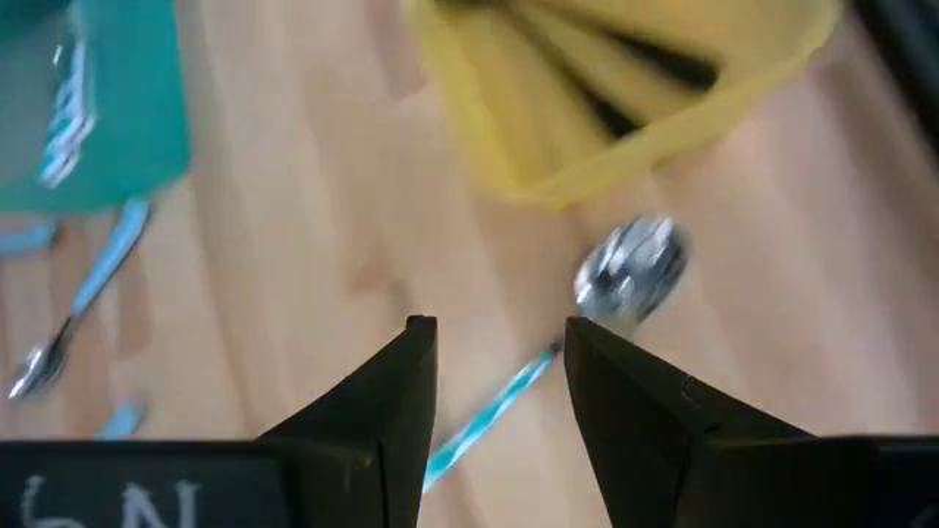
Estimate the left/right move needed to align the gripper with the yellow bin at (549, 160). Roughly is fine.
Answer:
Right by 1 inch.
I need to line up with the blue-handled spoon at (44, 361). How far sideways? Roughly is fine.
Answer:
Left by 12 inches.
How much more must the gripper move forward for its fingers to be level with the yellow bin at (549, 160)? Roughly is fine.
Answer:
~6 inches.
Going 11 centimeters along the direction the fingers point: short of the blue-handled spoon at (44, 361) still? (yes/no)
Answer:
Yes.
